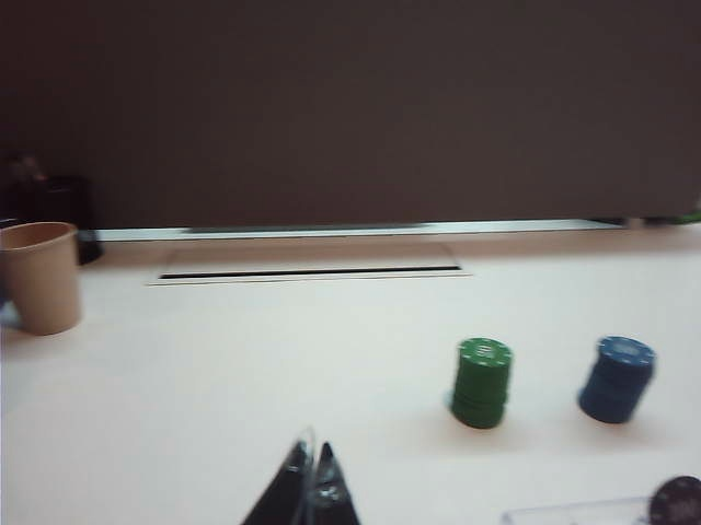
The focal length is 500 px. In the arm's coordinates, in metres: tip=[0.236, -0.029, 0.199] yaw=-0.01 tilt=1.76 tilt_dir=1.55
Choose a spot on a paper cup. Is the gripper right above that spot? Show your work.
Paper cup: at (37, 251)
Where the gripper would land: below the picture
Offset right in the picture ≈ -0.272 m
Offset up in the picture ≈ 0.334 m
Picture right, in the arm's axes = (cos(yaw), sin(yaw)) = (cos(-0.01), sin(-0.01)) = (1.000, -0.010)
Picture up, in the arm's axes = (-sin(yaw), cos(yaw)) = (0.010, 1.000)
Move = offset right × picture right + offset up × picture up = -0.272 × (1.000, -0.010) + 0.334 × (0.010, 1.000) = (-0.269, 0.337) m
Goal = tip + move = (0.236, -0.029) + (-0.269, 0.337) = (-0.033, 0.308) m
Length of the move = √((-0.269)² + 0.337²) = 0.431 m
Lined up (within 0.02 m)? 0.431 ≥ 0.02, so no
